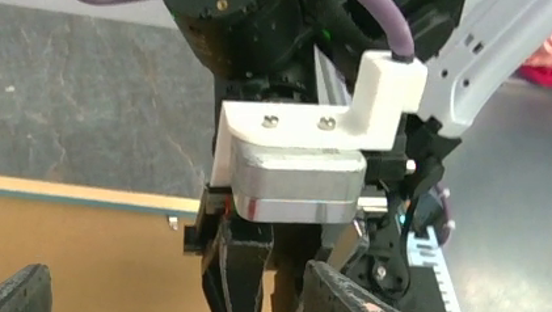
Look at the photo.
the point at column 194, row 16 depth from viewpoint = 23.4 cm
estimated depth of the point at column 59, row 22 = 67.5 cm
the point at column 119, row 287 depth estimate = 46.1 cm
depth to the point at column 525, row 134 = 79.5 cm
